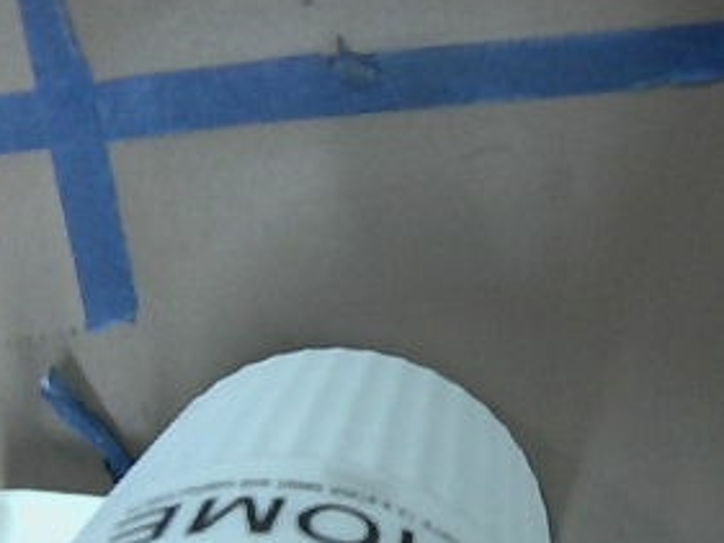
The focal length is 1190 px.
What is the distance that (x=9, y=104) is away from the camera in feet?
0.697

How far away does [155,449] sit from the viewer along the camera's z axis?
188 mm

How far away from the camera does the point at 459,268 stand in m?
0.210

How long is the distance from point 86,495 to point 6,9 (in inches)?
3.49

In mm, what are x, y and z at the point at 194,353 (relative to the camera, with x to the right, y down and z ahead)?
(-30, 15, 220)

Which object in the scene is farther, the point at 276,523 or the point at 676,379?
the point at 676,379

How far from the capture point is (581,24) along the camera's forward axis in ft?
0.647

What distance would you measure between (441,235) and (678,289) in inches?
1.68

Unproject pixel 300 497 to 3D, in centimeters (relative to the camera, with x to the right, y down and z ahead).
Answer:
(-0.8, 2.9, 15.0)

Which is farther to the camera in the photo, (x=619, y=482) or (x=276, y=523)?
(x=619, y=482)

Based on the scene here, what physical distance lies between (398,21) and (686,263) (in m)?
0.064

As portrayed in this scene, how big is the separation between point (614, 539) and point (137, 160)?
0.110m

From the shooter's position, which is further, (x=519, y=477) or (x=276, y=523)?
(x=519, y=477)

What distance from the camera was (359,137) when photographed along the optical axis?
20.6 cm

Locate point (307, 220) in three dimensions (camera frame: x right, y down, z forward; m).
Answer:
(-0.009, -0.009, 0.211)

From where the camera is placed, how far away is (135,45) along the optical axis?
0.680ft

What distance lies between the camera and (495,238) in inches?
8.18

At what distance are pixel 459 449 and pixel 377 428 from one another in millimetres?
15

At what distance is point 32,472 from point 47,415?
0.012 m

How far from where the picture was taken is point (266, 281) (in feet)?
0.704

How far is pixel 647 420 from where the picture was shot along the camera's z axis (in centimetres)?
21.2
